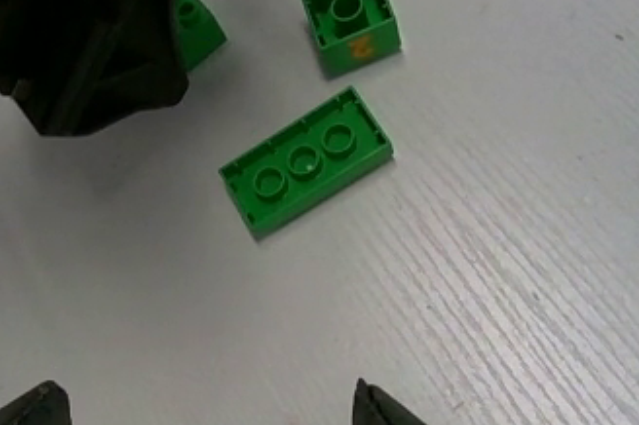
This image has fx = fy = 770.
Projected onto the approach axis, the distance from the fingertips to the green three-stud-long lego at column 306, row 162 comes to 16.2 centimeters.
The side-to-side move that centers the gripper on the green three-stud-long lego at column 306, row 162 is 3.1 centimeters to the right.
